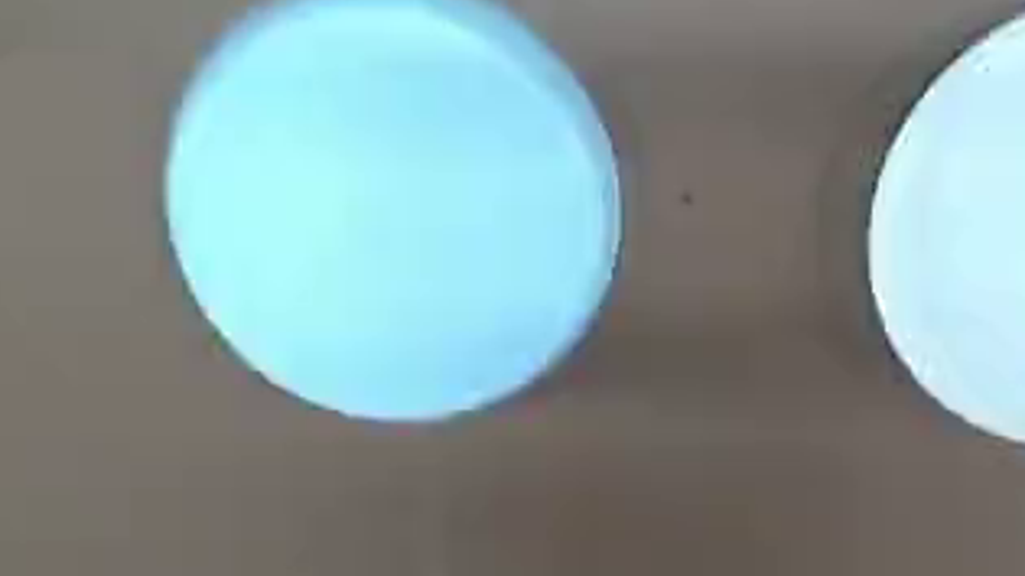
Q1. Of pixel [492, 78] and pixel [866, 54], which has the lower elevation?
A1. Of pixel [492, 78] and pixel [866, 54], pixel [866, 54] is lower.

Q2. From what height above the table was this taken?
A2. The camera is 50.2 centimeters above the table.

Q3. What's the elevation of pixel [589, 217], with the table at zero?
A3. Pixel [589, 217] is 3.1 centimeters above the table.

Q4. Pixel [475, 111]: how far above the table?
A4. Measured up from the table, pixel [475, 111] is at 4.8 centimeters.

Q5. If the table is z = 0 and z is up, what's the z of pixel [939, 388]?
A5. Measured up from the table, pixel [939, 388] is at 2.2 centimeters.

